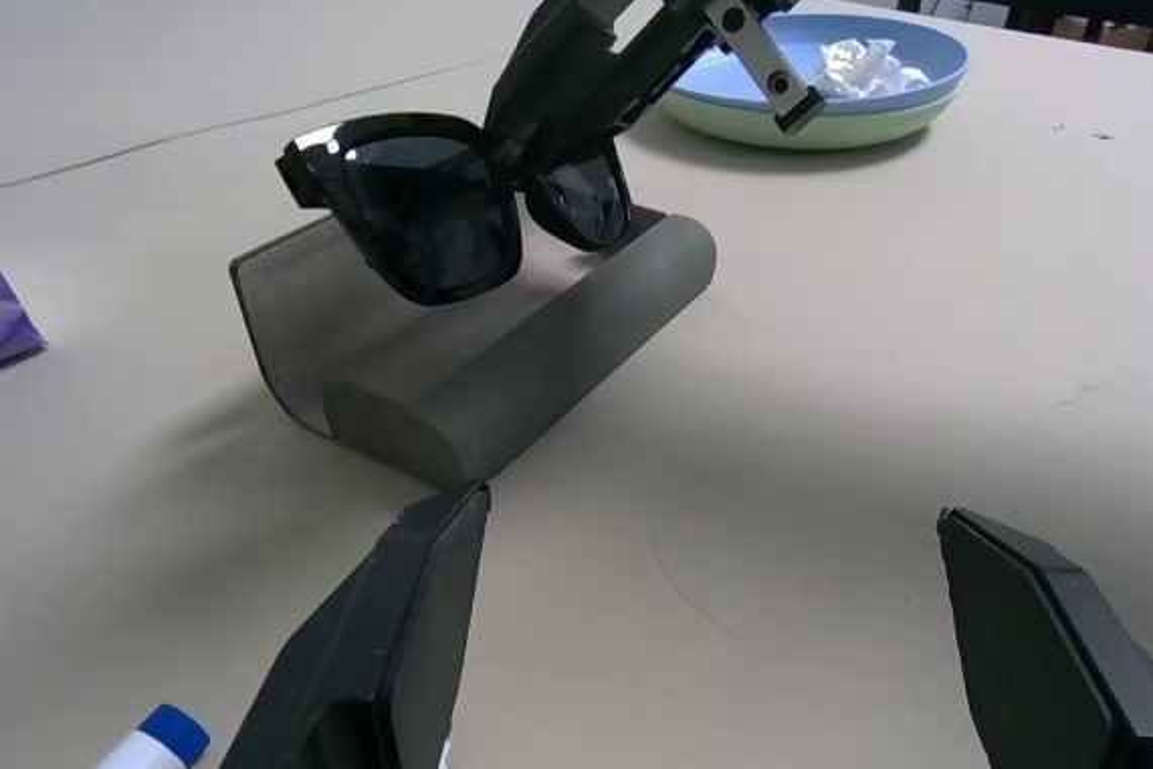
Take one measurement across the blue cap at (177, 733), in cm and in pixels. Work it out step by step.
True size: about 1.4 cm
Edge pixels: (151, 713), (201, 752)
Size in pixels = sqrt((201 - 151)^2 + (752 - 713)^2) = 63 px
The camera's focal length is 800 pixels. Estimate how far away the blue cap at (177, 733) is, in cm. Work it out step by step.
Depth = focal length * true size / size in pixels = 800 * 1.4 / 63 = 17.8 cm
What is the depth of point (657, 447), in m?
0.259
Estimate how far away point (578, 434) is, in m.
0.263
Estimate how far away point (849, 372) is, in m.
0.289
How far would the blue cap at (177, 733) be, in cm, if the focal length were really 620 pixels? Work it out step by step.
Depth = focal length * true size / size in pixels = 620 * 1.4 / 63 = 13.8 cm
